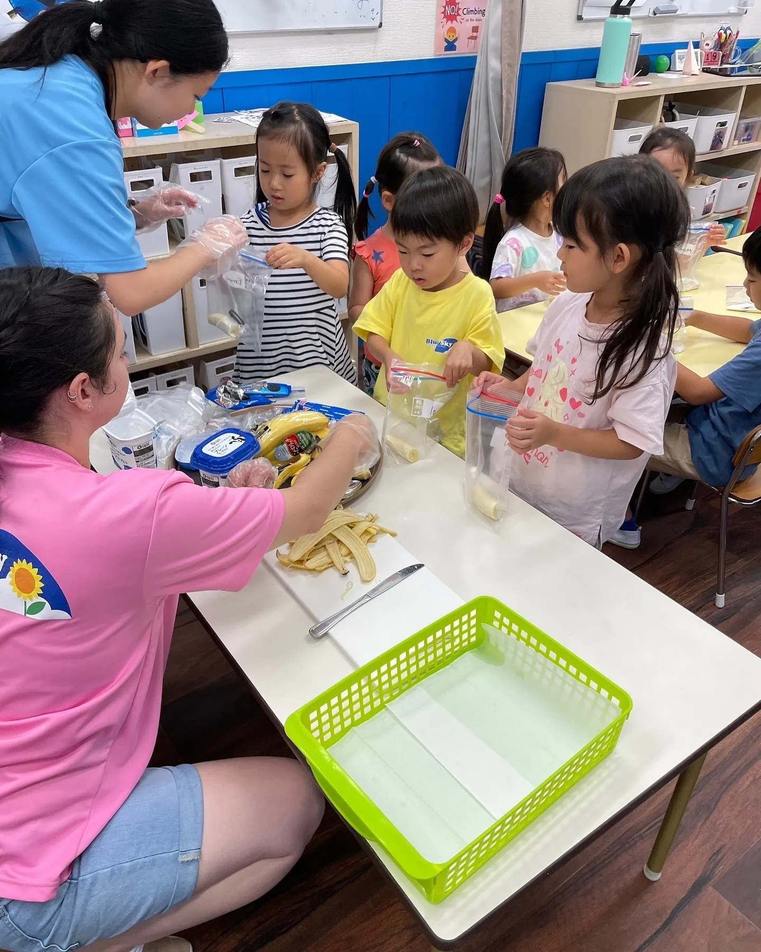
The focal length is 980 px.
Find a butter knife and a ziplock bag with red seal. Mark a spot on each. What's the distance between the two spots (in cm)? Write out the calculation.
Butter knife: pixel (363, 600), depth: about 119.4 cm
Ziplock bag with red seal: pixel (488, 453), depth: about 133.9 cm
Difference in the image plane: about 24.8 cm
Depth difference = 133.9 - 119.4 = 14.5 cm
Total distance = sqrt(difference in the image plane^2 + depth difference^2) = sqrt(24.8^2 + 14.5^2) = 28.7 cm
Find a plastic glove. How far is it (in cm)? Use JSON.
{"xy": [163, 206], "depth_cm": 174.0}
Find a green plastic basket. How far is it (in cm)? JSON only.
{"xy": [394, 685], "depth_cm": 110.2}
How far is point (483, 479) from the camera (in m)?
1.347
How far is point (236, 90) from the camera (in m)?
2.427
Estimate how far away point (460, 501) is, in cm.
138.1
